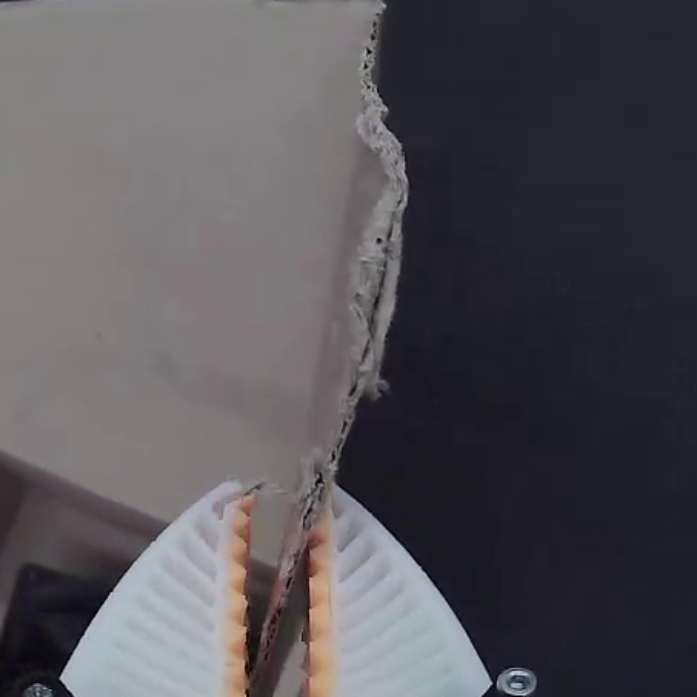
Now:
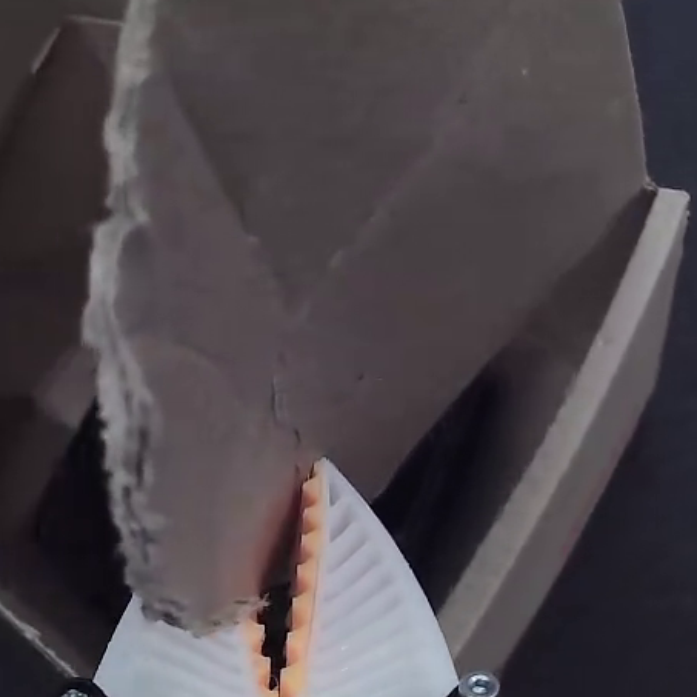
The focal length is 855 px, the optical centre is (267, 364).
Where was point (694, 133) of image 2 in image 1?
[418, 350]
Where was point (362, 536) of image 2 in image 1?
moved
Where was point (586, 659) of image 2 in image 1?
out of view
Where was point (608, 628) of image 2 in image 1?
out of view
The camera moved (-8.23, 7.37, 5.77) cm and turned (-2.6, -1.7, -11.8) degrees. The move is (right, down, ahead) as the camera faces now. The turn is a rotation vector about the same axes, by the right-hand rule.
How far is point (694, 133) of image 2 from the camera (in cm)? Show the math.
Match in image 1: (418, 350)
Lens distortion: too large to triangulate
Depth by eye ≈ 24.8 cm
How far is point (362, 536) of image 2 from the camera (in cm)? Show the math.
Match in image 1: it moved, so can't triangulate
Depth by eye ≈ 12.1 cm
